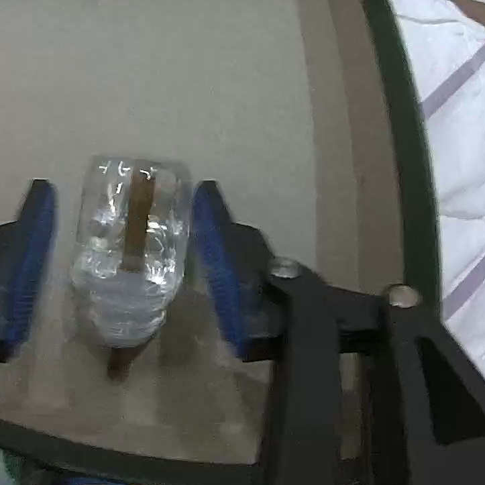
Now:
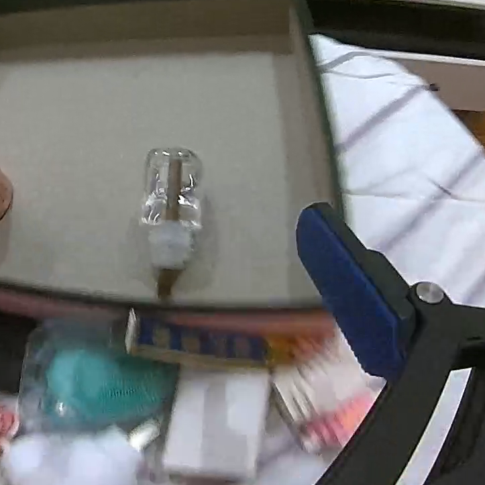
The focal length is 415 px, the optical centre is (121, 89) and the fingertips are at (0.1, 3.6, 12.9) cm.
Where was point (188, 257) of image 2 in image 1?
[154, 329]
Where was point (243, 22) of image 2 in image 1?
out of view
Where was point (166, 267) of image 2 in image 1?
[120, 347]
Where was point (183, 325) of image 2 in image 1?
[129, 478]
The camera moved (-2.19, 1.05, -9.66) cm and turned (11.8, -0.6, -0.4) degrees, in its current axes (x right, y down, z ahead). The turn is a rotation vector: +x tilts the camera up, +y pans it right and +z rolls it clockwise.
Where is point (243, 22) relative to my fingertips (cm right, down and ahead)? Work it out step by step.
In image 1: out of view, so can't triangulate
Depth by eye ≈ 31.0 cm
Right of the camera ≈ 9.4 cm
Down from the camera ≈ -5.2 cm
From the fingertips = (right, down, depth) - fingertips = (9.4, -5.2, 31.0) - (0.1, 3.6, 12.9) = (9.3, -8.8, 18.1) cm
Would closing now pinch that exact spot? no
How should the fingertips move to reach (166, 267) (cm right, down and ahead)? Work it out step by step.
In image 1: (120, 347)
Lens distortion: significant, but it mostly cancels in the depth
With the camera's turn undone = (120, 347) rotated by (-11.8, 0.6, 0.4) degrees = (122, 485)
Disparity in y = 485 - 267 = 218 px
Pixels from centre = 485 - 89 = 396 px
Depth = (focal length · move down - pixels from centre · move ahead) / disparity = (415 · 1.05 - 396 · (-9.66)) / 218 = (435.75 - (-3825.36)) / 218 = 4261.11 / 218 = 19.5 cm
Right of the camera ≈ 2.3 cm
Down from the camera ≈ 9.0 cm
From the fingertips = (right, down, depth) - fingertips = (2.3, 9.0, 19.5) - (0.1, 3.6, 12.9) = (2.2, 5.4, 6.6) cm
Would closing now pinch that exact spot? no
